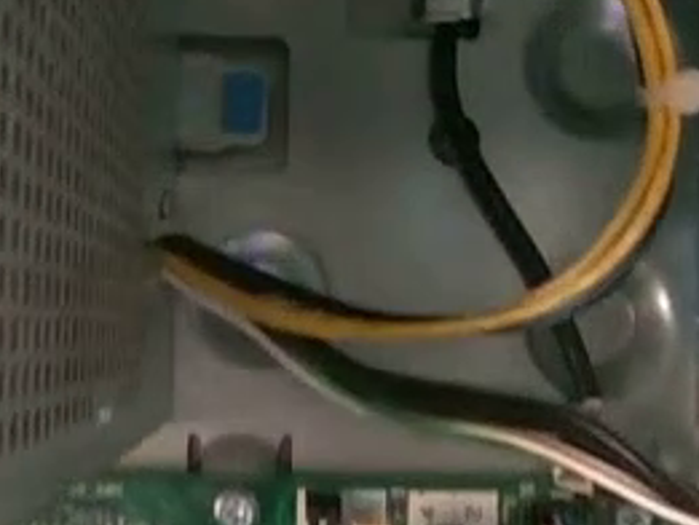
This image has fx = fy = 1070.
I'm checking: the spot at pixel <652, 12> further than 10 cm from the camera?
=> Yes.
